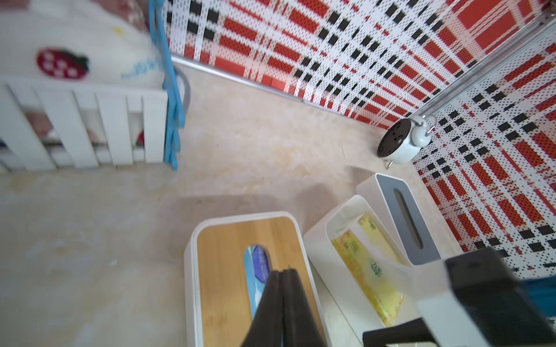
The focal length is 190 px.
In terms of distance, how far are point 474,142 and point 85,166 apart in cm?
91.0

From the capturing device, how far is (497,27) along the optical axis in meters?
0.497

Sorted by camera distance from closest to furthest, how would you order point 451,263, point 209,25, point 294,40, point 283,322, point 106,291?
point 283,322 < point 451,263 < point 106,291 < point 209,25 < point 294,40

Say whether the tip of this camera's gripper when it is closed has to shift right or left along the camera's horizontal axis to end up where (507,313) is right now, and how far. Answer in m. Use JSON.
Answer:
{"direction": "right", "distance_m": 0.104}

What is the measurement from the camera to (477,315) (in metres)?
0.096

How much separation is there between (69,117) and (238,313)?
0.696 feet

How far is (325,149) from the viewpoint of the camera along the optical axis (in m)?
0.467

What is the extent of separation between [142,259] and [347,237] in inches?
10.14

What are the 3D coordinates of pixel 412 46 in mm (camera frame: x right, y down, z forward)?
(342, -304, 507)

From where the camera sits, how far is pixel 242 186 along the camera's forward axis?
11.92 inches

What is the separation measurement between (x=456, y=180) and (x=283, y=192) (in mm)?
643

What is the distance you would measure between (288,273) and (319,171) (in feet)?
1.105

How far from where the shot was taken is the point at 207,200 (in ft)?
0.870

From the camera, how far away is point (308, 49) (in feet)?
1.519

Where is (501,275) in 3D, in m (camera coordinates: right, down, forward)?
(0.103, 0.046, 0.091)

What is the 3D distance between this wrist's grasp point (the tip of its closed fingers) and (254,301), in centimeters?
11.3

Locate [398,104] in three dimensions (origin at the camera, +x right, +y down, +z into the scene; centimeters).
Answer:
(40.4, -21.6, 67.3)

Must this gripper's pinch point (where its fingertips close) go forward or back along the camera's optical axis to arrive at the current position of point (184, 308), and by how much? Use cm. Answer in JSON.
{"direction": "forward", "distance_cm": 10.6}

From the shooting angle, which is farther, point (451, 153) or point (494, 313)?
point (451, 153)

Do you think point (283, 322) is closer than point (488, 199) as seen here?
Yes

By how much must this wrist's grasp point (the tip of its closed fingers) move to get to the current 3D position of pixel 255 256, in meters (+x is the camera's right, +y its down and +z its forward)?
(-0.026, 0.034, 0.110)

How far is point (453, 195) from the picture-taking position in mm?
641

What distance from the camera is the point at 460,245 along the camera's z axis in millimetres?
621

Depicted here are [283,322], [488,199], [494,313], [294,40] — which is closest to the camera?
[283,322]

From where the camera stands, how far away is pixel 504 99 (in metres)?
0.559

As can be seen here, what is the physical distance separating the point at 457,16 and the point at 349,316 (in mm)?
646

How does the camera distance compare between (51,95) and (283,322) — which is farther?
(51,95)
